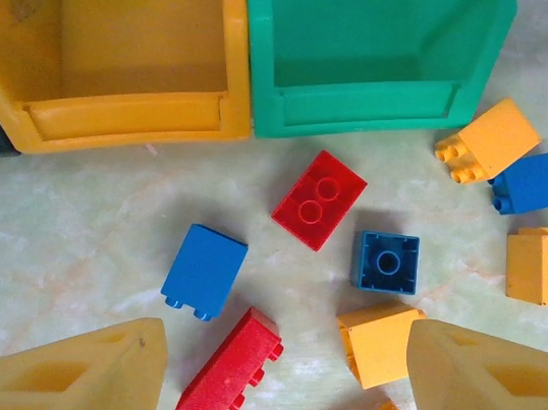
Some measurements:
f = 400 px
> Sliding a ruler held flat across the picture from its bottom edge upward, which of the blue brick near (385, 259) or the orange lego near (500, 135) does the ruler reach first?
the blue brick
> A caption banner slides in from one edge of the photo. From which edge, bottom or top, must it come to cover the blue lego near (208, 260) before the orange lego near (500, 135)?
bottom
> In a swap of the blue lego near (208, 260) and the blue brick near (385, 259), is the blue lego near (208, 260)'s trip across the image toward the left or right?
right
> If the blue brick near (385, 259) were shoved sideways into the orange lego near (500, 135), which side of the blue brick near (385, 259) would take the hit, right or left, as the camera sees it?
right
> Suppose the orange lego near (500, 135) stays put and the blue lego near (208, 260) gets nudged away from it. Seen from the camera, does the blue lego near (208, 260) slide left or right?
left
